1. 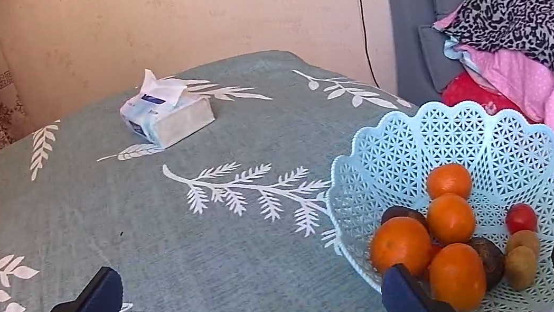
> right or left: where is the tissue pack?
left
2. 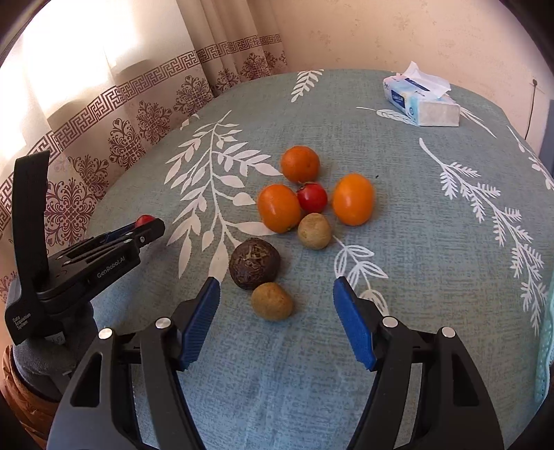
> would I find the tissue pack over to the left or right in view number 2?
right
